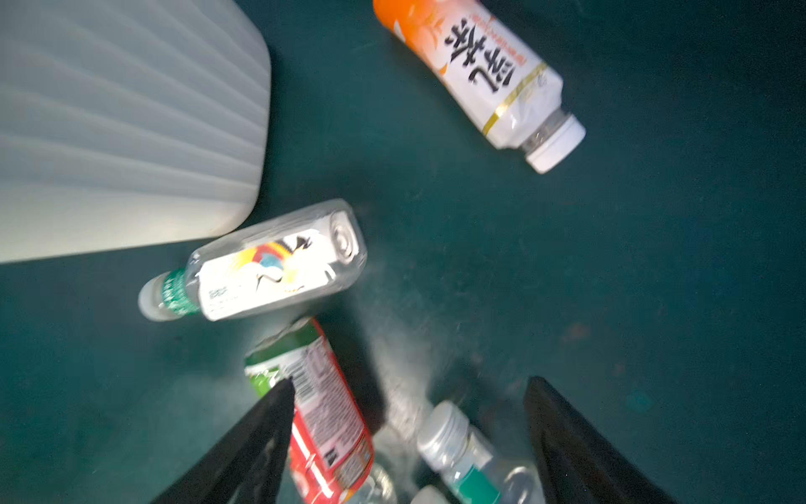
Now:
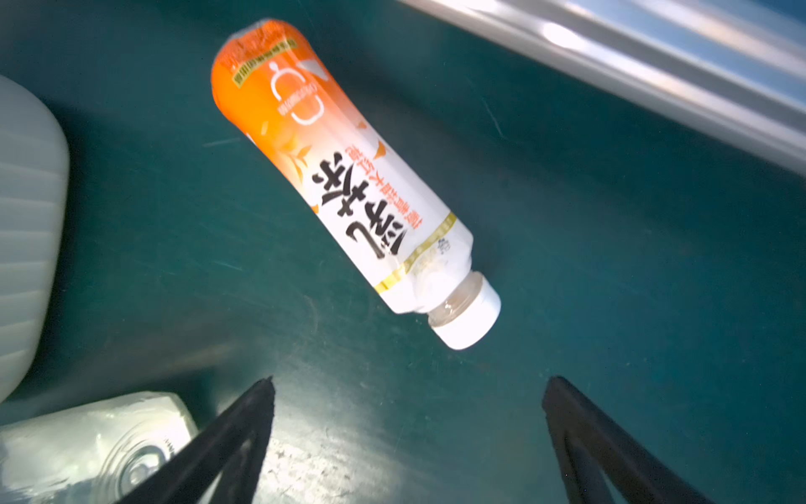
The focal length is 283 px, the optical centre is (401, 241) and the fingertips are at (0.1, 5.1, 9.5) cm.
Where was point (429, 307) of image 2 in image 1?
[526, 133]
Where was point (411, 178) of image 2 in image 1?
[516, 36]
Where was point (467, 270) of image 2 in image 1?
[559, 103]
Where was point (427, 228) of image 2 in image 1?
[530, 66]
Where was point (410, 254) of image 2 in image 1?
[517, 85]
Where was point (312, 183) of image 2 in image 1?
[444, 46]
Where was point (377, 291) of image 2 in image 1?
[485, 133]
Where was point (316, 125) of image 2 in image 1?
[448, 2]
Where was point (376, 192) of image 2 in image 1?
[492, 42]
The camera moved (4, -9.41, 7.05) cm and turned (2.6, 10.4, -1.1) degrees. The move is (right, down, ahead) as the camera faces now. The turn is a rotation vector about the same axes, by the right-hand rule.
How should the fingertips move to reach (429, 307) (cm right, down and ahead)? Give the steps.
Match in image 1: (526, 133)
Lens distortion: small, but non-square pixels can throw off triangulation
Depth by eye ≈ 14.9 cm
Right of the camera ≈ 1.5 cm
Down from the camera ≈ 3.2 cm
Offset = (right, down, depth) − fingertips = (1.5, 3.2, 14.9) − (0.1, 5.1, 9.5) = (1.4, -1.9, 5.4) cm
Would closing now pinch that exact spot? no
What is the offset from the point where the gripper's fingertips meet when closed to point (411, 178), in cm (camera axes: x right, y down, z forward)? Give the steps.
Match in image 1: (516, 36)
Lens distortion: small, but non-square pixels can throw off triangulation
Depth by eye ≈ 14.3 cm
Right of the camera ≈ 0.5 cm
Down from the camera ≈ -3.0 cm
Offset = (right, down, depth) − fingertips = (0.5, -3.0, 14.3) − (0.1, 5.1, 9.5) = (0.4, -8.1, 4.8) cm
Would closing now pinch that exact spot? no
